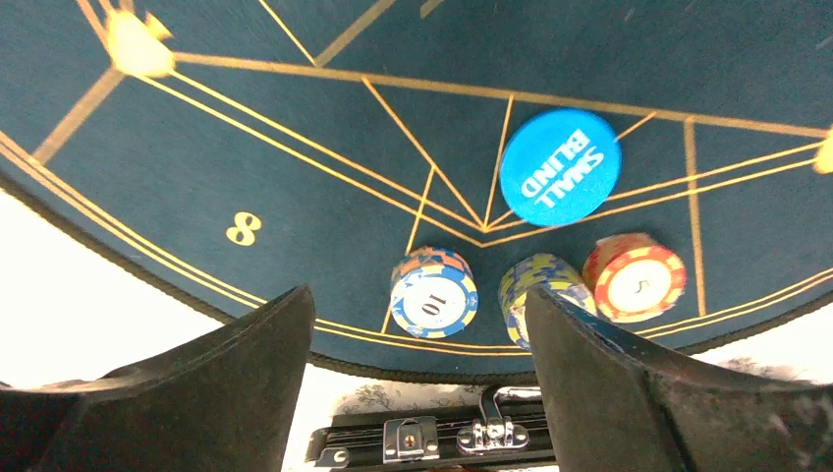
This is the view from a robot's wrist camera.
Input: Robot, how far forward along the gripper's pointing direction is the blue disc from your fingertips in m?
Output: 0.058
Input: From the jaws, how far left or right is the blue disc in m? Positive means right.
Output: 0.059
